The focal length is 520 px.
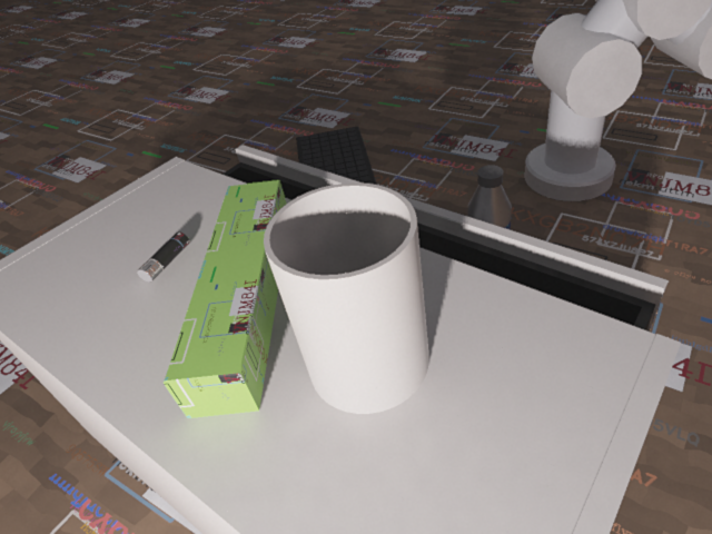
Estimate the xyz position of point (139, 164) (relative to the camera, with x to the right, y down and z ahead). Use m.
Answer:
(-0.440, -0.211, 1.102)

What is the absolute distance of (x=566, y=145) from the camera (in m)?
0.77

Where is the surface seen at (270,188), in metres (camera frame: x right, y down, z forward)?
(-0.071, -0.066, 0.445)

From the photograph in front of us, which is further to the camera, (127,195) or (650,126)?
(650,126)

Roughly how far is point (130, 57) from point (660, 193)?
151.2cm

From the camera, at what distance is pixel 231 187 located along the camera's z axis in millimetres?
456

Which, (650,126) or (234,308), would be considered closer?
(234,308)

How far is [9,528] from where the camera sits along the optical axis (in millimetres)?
556

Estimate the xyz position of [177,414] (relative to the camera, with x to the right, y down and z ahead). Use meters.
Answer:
(-0.112, 0.093, 0.338)

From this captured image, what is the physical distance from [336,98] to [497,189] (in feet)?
2.32

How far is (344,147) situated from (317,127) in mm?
143

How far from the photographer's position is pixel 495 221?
24.38 inches

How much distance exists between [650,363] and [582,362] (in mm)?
40

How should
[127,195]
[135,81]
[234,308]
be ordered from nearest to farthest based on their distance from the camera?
[234,308], [127,195], [135,81]

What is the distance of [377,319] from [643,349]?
18.2 cm

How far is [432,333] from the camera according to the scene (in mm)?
354

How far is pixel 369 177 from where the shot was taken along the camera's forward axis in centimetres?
91.7

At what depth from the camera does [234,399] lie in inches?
12.63

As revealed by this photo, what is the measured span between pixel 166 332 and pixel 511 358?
248 mm

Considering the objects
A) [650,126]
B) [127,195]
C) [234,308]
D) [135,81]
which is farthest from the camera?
[135,81]

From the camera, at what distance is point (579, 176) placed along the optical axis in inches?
31.29

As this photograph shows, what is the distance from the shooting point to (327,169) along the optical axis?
951 millimetres
